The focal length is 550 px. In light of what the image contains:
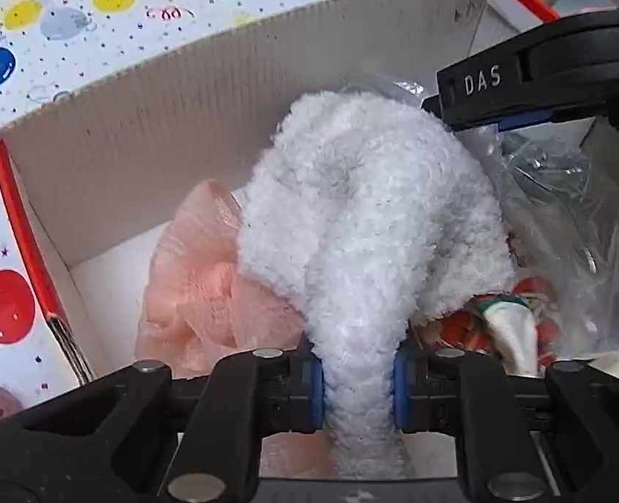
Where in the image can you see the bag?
(566, 206)

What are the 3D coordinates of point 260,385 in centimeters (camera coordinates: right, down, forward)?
(-0.9, 2.3, 9.2)

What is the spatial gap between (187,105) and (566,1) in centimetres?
39.9

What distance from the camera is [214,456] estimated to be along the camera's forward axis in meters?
0.068

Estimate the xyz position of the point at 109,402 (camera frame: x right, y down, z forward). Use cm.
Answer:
(-3.3, 2.5, 8.4)

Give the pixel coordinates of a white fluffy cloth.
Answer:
[363, 185]

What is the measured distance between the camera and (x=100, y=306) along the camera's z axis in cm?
25.5

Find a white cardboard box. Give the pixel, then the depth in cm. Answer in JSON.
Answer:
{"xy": [217, 91], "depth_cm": 23.1}

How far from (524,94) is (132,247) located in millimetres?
204

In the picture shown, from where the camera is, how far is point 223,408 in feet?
0.264

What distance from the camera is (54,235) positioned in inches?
9.31

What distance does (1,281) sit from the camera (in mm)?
258

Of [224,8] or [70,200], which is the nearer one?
[70,200]

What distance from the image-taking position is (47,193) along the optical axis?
215 millimetres

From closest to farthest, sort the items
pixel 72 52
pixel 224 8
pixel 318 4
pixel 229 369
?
pixel 229 369 < pixel 318 4 < pixel 72 52 < pixel 224 8

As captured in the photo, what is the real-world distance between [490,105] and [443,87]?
0.080 ft

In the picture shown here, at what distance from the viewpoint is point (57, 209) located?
8.88 inches

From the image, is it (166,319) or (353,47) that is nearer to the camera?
(166,319)

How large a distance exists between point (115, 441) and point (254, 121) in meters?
0.210

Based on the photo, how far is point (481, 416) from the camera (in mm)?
76
